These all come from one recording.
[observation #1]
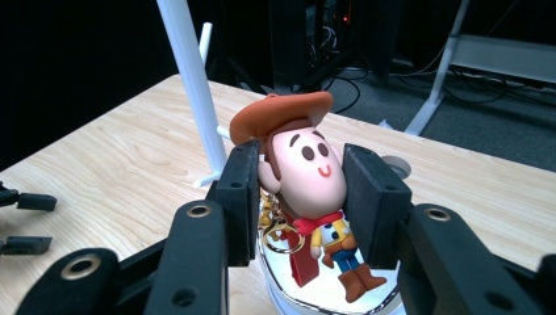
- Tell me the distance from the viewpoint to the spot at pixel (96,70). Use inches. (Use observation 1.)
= 37
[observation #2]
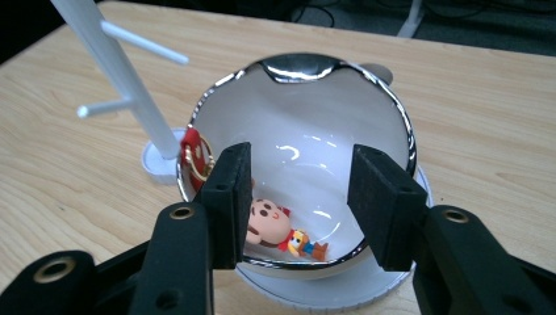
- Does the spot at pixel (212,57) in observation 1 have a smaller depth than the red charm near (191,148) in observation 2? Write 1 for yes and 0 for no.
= 0
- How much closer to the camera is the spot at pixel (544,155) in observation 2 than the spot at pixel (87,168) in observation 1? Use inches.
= 9
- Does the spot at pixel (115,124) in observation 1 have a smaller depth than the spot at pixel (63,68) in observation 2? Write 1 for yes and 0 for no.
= 0
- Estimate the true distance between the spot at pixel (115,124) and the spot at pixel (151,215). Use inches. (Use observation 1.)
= 11
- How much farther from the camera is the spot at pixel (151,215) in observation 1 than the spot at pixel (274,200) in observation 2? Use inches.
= 7
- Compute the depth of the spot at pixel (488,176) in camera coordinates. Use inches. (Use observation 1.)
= 14
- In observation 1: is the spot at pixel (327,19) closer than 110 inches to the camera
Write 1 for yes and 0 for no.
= 1
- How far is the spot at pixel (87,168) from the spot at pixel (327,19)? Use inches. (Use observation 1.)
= 64
